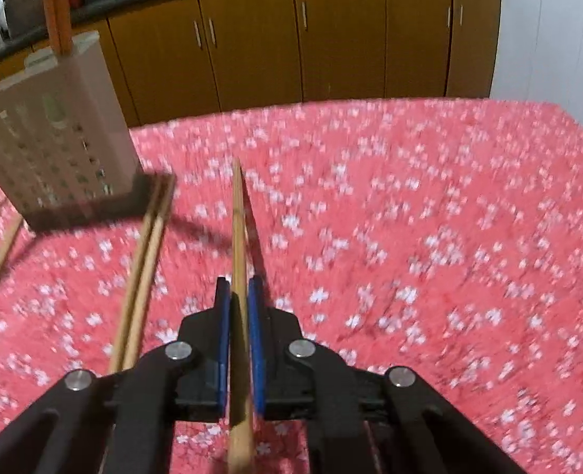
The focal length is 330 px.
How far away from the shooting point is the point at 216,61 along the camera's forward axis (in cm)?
118.0

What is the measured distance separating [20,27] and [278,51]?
5.100ft

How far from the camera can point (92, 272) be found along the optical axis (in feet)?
0.687

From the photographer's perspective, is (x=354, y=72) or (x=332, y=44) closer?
(x=332, y=44)

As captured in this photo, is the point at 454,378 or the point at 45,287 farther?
the point at 45,287

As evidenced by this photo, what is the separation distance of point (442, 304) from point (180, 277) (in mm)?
172

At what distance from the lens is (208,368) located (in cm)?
7.2

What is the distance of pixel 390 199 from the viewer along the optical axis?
0.252m

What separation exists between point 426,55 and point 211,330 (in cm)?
169.0

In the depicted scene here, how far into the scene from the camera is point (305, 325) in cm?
18.3

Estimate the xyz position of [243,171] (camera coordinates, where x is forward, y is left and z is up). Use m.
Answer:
(0.283, 0.042, 0.058)

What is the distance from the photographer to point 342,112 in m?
0.352

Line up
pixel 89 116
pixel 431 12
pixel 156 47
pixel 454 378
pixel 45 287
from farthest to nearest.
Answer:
pixel 431 12
pixel 156 47
pixel 45 287
pixel 89 116
pixel 454 378

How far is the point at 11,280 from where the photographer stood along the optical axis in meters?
0.199

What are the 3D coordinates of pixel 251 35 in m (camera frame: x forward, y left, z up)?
(1.129, 0.138, 0.817)

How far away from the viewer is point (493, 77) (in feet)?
4.797

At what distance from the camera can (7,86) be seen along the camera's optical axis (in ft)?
0.439

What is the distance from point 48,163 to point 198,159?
0.143m

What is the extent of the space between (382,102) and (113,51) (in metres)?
1.213

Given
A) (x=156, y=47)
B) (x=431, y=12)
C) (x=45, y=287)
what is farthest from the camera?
(x=431, y=12)

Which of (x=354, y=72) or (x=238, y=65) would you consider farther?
(x=354, y=72)

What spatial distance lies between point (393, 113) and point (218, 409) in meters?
0.364

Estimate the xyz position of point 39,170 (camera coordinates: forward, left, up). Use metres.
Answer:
(0.194, 0.196, 0.049)
